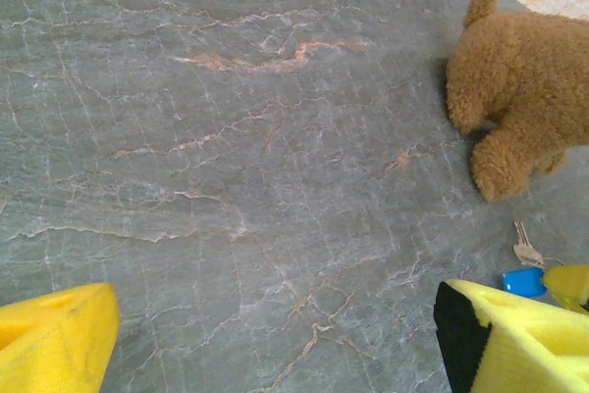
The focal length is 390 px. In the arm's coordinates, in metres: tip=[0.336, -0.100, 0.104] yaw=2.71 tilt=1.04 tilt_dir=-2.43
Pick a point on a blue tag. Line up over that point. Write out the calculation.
Blue tag: at (522, 282)
Where the gripper would land: (152, 319)
Gap right in the picture ≈ 0.289 m
Gap up in the picture ≈ 0.033 m
Picture right, in the arm's axes = (cos(yaw), sin(yaw)) = (cos(2.71), sin(2.71)) = (-0.908, 0.418)
Picture up, in the arm's axes = (-sin(yaw), cos(yaw)) = (-0.418, -0.908)
Move = gap right * picture right + gap up * picture up = 0.289 * (-0.908, 0.418) + 0.033 * (-0.418, -0.908) = (-0.276, 0.091) m
New position = tip + move = (0.336, -0.100) + (-0.276, 0.091) = (0.060, -0.009) m
Length of the move = sqrt((-0.276)^2 + 0.091^2) = 0.291 m
Lined up before the move (within 0.02 m)? 0.291 >= 0.02, so no
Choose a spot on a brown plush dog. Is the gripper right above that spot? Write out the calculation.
Brown plush dog: at (517, 66)
Where the gripper would land: (152, 319)
Gap right in the picture ≈ 0.256 m
Gap up in the picture ≈ 0.196 m
Picture right, in the arm's axes = (cos(yaw), sin(yaw)) = (cos(2.71), sin(2.71)) = (-0.908, 0.418)
Picture up, in the arm's axes = (-sin(yaw), cos(yaw)) = (-0.418, -0.908)
Move = gap right * picture right + gap up * picture up = 0.256 * (-0.908, 0.418) + 0.196 * (-0.418, -0.908) = (-0.314, -0.071) m
New position = tip + move = (0.336, -0.100) + (-0.314, -0.071) = (0.022, -0.171) m
Length of the move = sqrt((-0.314)^2 + (-0.071)^2) = 0.322 m
Lined up (within 0.02 m)? 0.322 >= 0.02, so no
